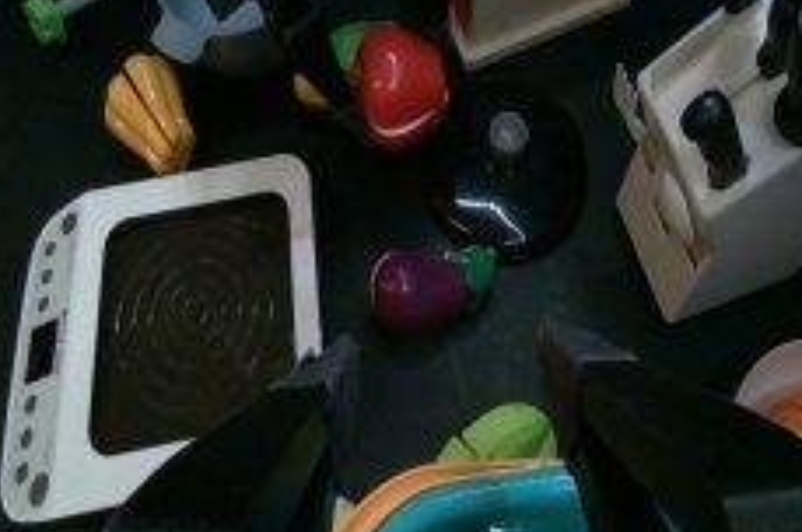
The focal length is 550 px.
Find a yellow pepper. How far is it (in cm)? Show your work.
Position in the image: (148, 99)
Edges: (107, 128), (183, 103)
Span in the image = √((183 - 107)² + (128 - 103)²) = 80 px
Actual span ≈ 5.5 cm
Depth = focal length × actual span / span in the image = 550 × 5.5 / 80 = 37.8 cm
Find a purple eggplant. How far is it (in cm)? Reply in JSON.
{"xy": [422, 285], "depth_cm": 32.4}
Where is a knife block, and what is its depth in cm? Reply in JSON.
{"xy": [761, 218], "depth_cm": 27.2}
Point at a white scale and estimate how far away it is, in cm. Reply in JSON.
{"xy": [169, 316], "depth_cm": 32.7}
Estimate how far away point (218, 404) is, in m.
0.306
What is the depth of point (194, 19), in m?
0.442
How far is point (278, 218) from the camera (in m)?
0.349
